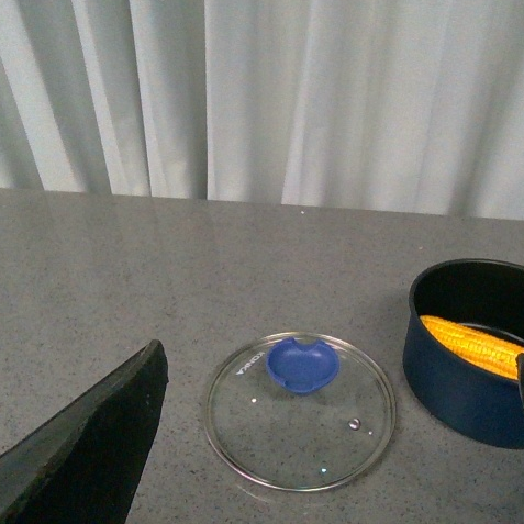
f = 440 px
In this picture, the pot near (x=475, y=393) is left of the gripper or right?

right

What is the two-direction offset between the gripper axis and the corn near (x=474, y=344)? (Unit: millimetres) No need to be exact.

right by 141 mm, down by 173 mm

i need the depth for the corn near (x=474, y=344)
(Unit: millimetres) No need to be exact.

370 mm

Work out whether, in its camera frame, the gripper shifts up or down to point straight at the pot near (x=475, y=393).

down

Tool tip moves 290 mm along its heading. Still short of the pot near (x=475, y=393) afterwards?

no

